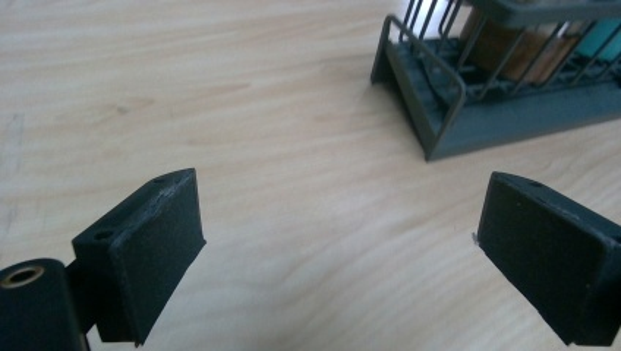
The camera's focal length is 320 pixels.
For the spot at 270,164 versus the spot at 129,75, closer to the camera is the spot at 270,164.
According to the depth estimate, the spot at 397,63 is 9.1 inches from the camera.
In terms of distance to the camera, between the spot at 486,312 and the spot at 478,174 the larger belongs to the spot at 478,174.
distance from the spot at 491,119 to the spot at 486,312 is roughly 5.4 inches
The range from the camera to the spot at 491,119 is 9.0 inches.
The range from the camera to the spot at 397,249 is 6.9 inches.
